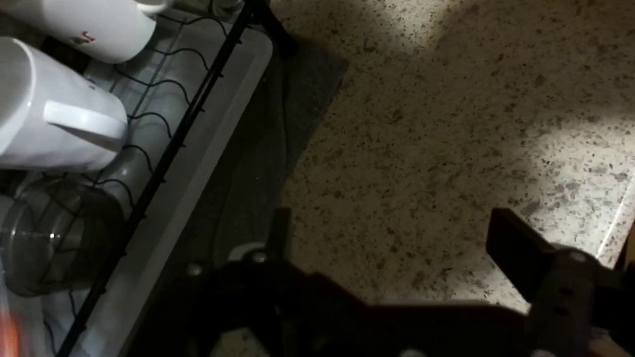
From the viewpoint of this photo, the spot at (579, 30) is 307 mm away.
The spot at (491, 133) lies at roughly 310 mm from the camera.
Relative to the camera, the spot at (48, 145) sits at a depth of 290 mm.
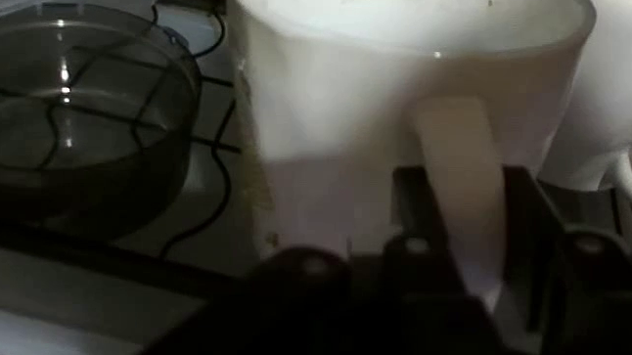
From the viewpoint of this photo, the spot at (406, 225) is 143 mm away.
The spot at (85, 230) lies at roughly 258 mm from the camera.
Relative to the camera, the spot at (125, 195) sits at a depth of 255 mm.
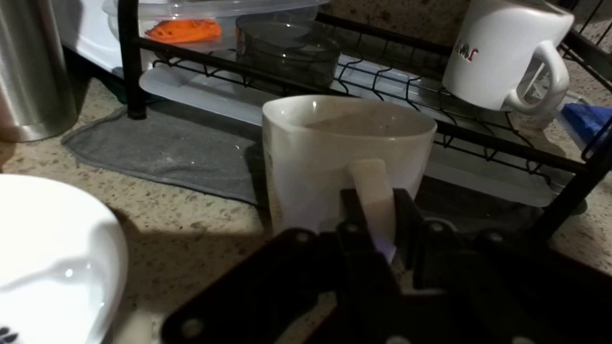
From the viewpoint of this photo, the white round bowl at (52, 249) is 191 mm away.
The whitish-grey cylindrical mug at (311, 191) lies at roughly 176 mm from the camera.
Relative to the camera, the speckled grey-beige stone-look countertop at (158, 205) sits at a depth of 267 mm.
